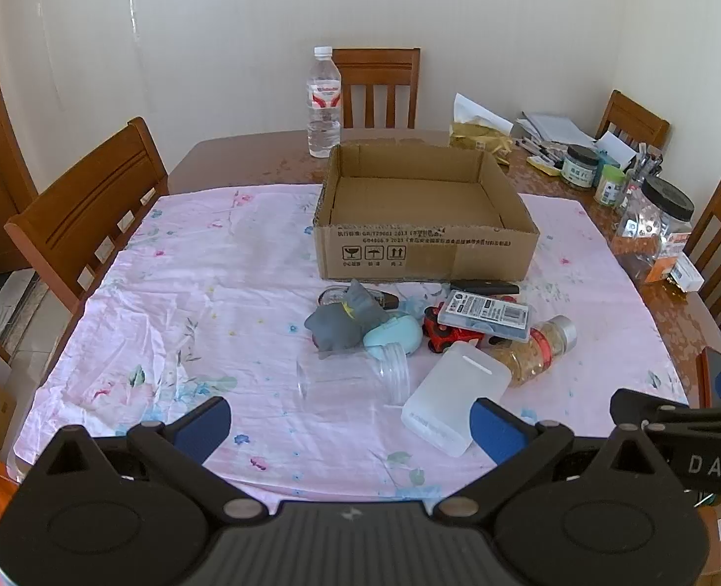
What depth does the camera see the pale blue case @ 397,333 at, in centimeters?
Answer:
Approximately 35.0 cm.
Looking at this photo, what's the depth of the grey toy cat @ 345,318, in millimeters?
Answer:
I'd say 338 mm.
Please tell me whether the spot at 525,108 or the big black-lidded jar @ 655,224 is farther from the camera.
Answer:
The spot at 525,108 sits farther back.
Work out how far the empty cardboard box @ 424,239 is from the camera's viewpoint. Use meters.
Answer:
I'd estimate 0.384 m.
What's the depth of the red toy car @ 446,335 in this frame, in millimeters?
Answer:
Maybe 341 mm.
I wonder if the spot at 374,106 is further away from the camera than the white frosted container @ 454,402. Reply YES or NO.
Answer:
YES
